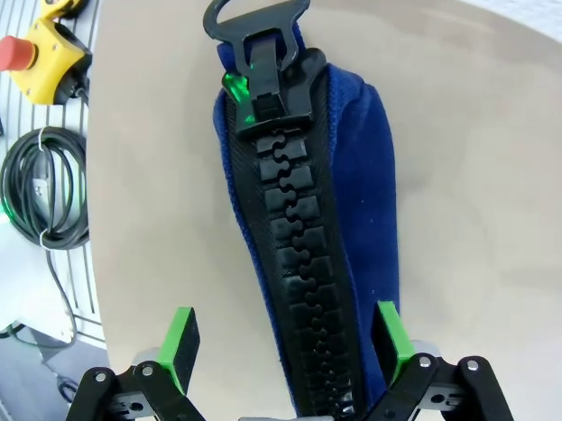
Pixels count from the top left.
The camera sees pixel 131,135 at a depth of 178 millimetres.
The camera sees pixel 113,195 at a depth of 188 millimetres.
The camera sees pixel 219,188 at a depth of 179 millimetres.
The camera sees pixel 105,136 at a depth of 180 millimetres.
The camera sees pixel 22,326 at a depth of 408 millimetres.
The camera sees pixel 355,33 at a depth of 150 millimetres.
